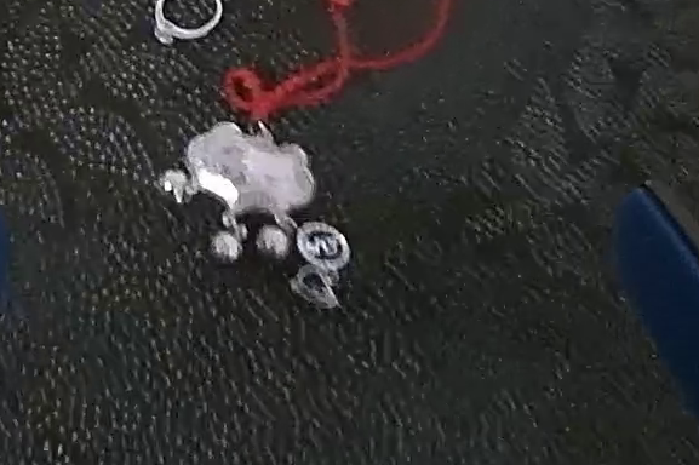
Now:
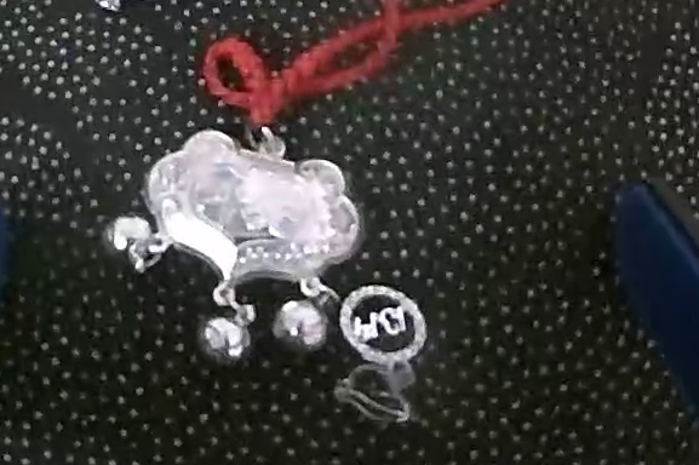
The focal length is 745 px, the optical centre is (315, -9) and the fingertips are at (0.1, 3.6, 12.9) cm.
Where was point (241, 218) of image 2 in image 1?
[243, 174]
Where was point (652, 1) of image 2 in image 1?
[525, 62]
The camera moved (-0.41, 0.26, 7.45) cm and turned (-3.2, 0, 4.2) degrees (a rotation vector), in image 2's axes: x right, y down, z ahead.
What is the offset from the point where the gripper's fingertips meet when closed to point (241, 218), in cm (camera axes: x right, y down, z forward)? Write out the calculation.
Same point in image 1: (243, 174)
Lens distortion: small
With the camera's turn undone = (243, 174) rotated by (3.2, 0, -4.2) degrees = (256, 135)
Shift in y = 135 - 218 = -83 px
Pixels from centre = 135 - (-9) = 144 px
Depth = (focal length * move down - pixels from centre * move ahead) / shift = (745 * 0.26 - 144 * 7.45) / (-83) = (193.7 - 1072.8) / (-83) = -879.1 / (-83) = 10.6 cm
Right of the camera ~ -1.1 cm
Down from the camera ~ 3.4 cm
From the fingertips = (right, down, depth) - fingertips = (-1.1, 3.4, 10.6) - (0.1, 3.6, 12.9) = (-1.2, -0.2, -2.3) cm
Between the fingers? yes
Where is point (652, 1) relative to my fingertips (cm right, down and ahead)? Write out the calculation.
Same point in image 1: (525, 62)
Lens distortion: too large to triangulate
Depth ~ 13.4 cm
Right of the camera ~ 6.5 cm
Down from the camera ~ 0.2 cm
From the fingertips = (right, down, depth) - fingertips = (6.5, 0.2, 13.4) - (0.1, 3.6, 12.9) = (6.4, -3.4, 0.5) cm
Between the fingers? no
